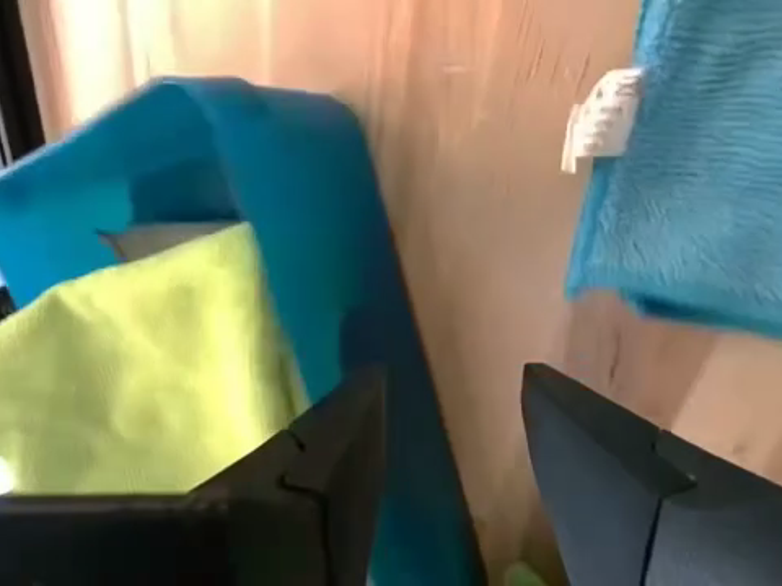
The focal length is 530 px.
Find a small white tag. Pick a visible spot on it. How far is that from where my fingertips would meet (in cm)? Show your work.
Where the fingertips would meet: at (463, 390), depth ≈ 11.0 cm
Small white tag: at (603, 113), depth ≈ 14.2 cm
Ahead = object depth - fingertip depth = 14.2 - 11.0 = 3.2 cm
Right of the fingertips ≈ 4.1 cm
Down from the fingertips ≈ -6.9 cm
Distance = sqrt(ahead^2 + right^2 + down^2) = sqrt(3.2^2 + 4.1^2 + (-6.9)^2) = 8.6 cm
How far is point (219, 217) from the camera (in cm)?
23.4
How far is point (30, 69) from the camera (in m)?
0.294
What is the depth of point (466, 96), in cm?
16.2
